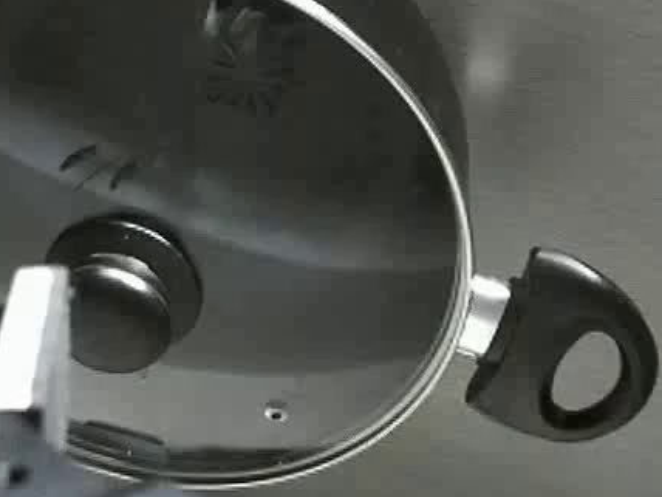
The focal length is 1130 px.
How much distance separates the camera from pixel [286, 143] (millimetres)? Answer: 522 mm
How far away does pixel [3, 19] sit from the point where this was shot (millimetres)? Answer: 488 mm
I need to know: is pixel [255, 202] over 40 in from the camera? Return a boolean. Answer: false
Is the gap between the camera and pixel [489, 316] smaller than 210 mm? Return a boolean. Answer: false
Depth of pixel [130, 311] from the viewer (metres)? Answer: 0.386 m
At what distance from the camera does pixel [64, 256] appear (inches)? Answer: 15.5 in
